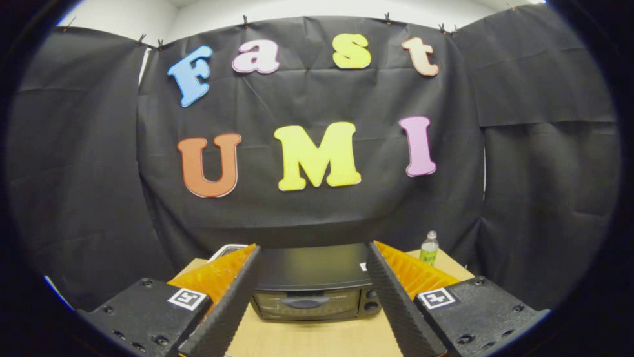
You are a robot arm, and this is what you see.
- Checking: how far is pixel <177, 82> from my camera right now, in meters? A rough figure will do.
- Roughly 0.80 meters from the viewpoint.
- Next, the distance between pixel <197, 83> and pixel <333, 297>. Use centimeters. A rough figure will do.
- Approximately 115 centimeters.
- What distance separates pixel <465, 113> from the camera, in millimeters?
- I'd say 897 millimeters.
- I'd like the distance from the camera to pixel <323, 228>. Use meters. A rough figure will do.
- Close to 0.87 meters.
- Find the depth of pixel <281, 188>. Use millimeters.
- Pixel <281, 188> sits about 868 millimeters away.
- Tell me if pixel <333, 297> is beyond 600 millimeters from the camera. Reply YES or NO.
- NO
